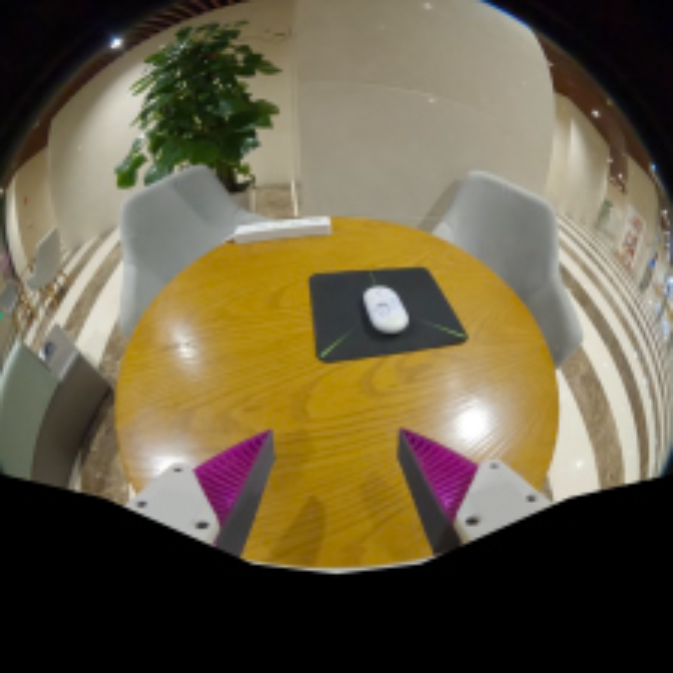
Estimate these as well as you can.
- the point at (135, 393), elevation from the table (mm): 0
